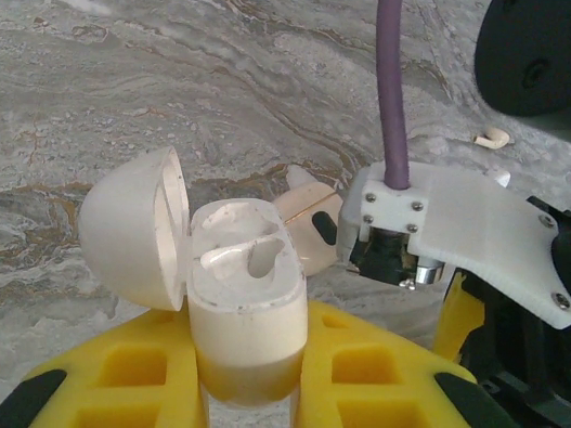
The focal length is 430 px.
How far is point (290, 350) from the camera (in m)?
0.067
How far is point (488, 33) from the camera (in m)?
0.109
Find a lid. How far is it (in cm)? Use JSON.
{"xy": [134, 214], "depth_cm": 6.5}
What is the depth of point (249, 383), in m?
0.067
